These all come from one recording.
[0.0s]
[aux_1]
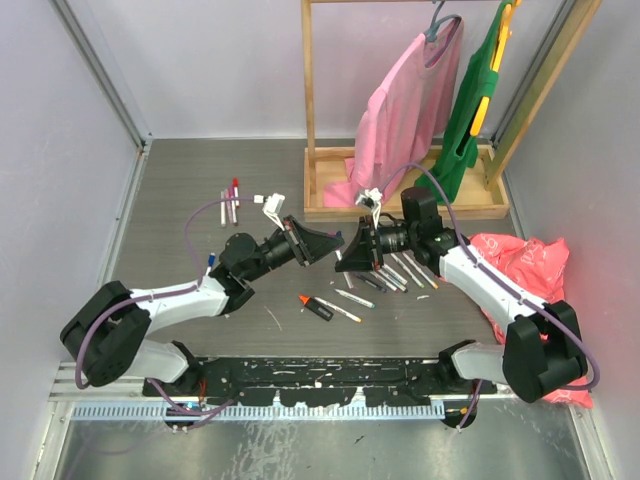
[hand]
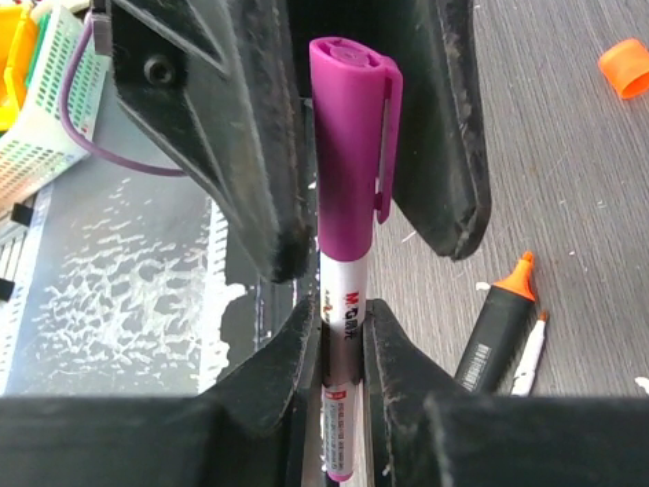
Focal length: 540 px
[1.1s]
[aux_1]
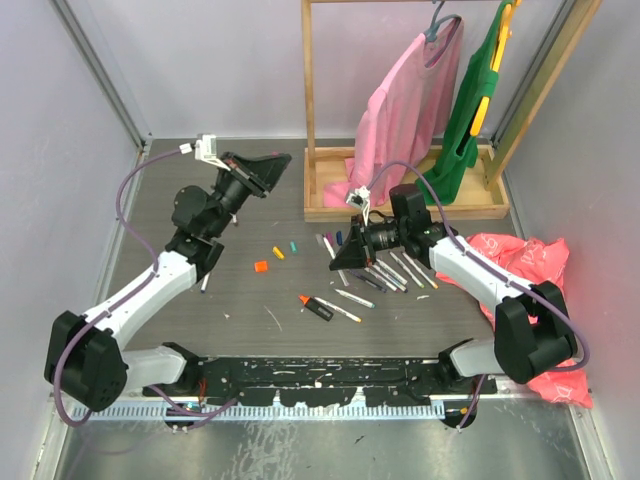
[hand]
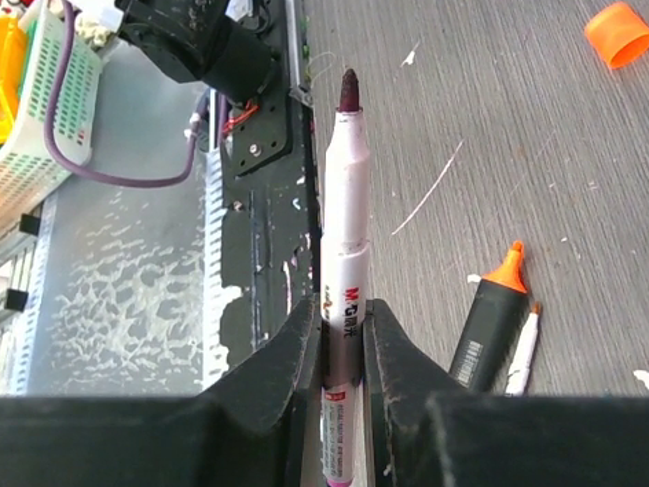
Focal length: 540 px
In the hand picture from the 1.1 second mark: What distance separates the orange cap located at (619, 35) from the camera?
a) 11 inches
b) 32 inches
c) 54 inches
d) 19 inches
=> a
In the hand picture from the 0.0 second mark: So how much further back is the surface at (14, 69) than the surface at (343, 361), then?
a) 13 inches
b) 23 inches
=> b
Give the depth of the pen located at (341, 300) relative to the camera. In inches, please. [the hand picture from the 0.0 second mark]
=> 5 inches
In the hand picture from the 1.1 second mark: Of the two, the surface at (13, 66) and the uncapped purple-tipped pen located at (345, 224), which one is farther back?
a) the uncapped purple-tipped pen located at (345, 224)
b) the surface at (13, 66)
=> b
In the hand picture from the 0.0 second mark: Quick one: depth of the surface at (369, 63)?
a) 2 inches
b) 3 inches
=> b
